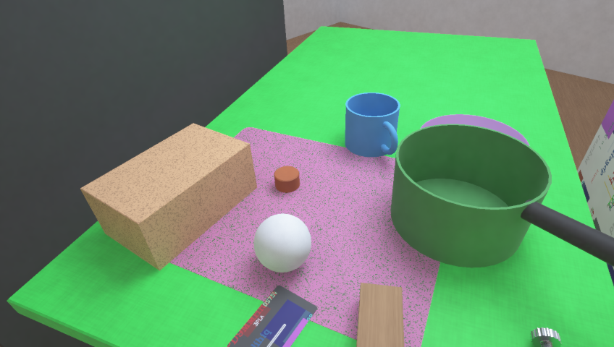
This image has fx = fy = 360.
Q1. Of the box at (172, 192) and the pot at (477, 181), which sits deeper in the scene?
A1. The pot.

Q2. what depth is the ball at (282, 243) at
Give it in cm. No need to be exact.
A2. 39 centimeters.

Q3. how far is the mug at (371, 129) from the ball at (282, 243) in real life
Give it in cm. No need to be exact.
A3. 27 centimeters.

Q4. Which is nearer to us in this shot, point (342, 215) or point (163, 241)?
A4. Point (163, 241).

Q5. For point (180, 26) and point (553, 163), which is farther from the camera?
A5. Point (180, 26).

